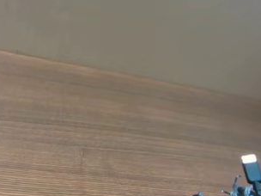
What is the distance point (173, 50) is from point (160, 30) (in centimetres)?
6.0

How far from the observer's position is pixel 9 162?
31.7cm

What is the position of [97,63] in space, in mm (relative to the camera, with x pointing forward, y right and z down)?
(636, -77, -78)

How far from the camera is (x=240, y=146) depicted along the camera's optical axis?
1.741ft

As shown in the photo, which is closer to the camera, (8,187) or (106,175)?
(8,187)

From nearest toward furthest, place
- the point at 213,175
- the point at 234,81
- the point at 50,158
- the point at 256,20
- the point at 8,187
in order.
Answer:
the point at 8,187 → the point at 50,158 → the point at 213,175 → the point at 256,20 → the point at 234,81

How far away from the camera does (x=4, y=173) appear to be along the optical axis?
0.301 meters

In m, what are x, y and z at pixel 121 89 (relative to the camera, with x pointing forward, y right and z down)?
(0.583, -0.021, -0.017)

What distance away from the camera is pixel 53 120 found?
0.415m

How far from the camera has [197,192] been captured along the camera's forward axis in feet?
1.260

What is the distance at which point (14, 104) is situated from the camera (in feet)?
1.374

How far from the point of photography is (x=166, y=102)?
59.6 centimetres

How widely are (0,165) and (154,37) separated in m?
0.439

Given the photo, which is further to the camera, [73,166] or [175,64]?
[175,64]

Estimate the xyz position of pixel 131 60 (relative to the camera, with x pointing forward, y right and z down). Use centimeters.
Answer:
(65.0, 0.1, -8.6)

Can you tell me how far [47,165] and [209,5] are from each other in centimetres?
48.5

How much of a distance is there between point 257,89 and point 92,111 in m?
0.501

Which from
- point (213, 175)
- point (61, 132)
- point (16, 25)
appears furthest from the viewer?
point (16, 25)

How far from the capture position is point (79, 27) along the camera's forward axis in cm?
58.3

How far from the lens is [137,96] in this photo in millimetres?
578

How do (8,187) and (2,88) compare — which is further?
(2,88)

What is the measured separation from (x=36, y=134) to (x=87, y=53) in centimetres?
28.6

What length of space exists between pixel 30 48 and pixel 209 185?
0.436 meters
